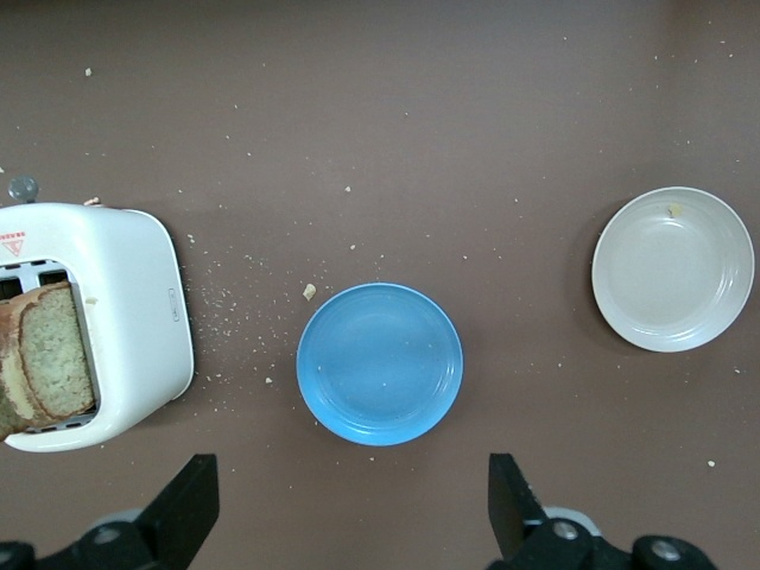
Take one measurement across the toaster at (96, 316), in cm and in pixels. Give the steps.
Physical span ≈ 21.4 cm
Edges: (92, 207), (101, 441)
Apparent span = sqrt((101 - 92)^2 + (441 - 207)^2) = 234 px
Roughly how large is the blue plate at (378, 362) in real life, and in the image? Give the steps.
Physical span ≈ 19.7 cm
Edges: (297, 364), (462, 364)
Apparent span = 462 - 297 = 165 px
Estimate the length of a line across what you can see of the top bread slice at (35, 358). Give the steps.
Physical span ≈ 10.3 cm
Edges: (21, 294), (50, 424)
Apparent span = sqrt((50 - 21)^2 + (424 - 294)^2) = 133 px
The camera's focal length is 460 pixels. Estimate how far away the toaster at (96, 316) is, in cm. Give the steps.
Depth = focal length * physical span / apparent span = 460 * 21.4 / 234 = 42.1 cm
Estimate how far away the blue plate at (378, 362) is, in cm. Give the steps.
Depth = focal length * physical span / apparent span = 460 * 19.7 / 165 = 54.9 cm
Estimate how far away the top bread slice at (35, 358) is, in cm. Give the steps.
Depth = focal length * physical span / apparent span = 460 * 10.3 / 133 = 35.6 cm
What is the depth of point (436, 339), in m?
0.556
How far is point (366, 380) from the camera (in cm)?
56.5
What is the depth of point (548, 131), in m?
0.551
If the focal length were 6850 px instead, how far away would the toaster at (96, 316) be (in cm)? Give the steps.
Depth = focal length * physical span / apparent span = 6850 * 21.4 / 234 = 626.5 cm
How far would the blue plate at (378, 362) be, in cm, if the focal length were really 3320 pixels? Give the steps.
Depth = focal length * physical span / apparent span = 3320 * 19.7 / 165 = 396.4 cm
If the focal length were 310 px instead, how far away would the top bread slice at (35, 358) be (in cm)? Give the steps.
Depth = focal length * physical span / apparent span = 310 * 10.3 / 133 = 24.0 cm
